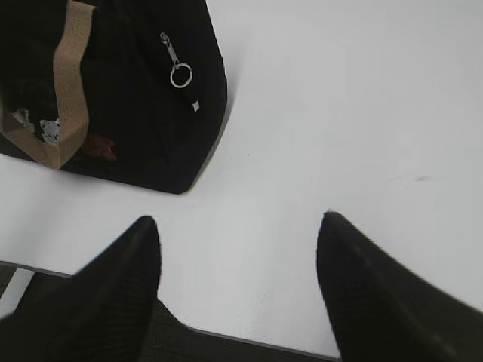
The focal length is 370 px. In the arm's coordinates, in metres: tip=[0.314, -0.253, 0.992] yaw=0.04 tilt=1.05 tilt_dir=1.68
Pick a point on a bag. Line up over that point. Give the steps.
Bag: at (113, 83)
Where the gripper would land: (266, 357)
Offset right in the image ≈ -0.107 m
Offset up in the image ≈ 0.179 m
Image right, in the arm's axes = (cos(yaw), sin(yaw)) = (cos(0.04), sin(0.04)) = (0.999, 0.040)
Image up, in the arm's axes = (-sin(yaw), cos(yaw)) = (-0.040, 0.999)
Move = offset right · image right + offset up · image up = -0.107 · (0.999, 0.040) + 0.179 · (-0.040, 0.999) = (-0.114, 0.175) m
Target = tip + move = (0.314, -0.253) + (-0.114, 0.175) = (0.200, -0.078) m
Distance to move = √((-0.114)² + 0.175²) = 0.209 m
Lined up already (within 0.02 m)? 0.209 ≥ 0.02, so no
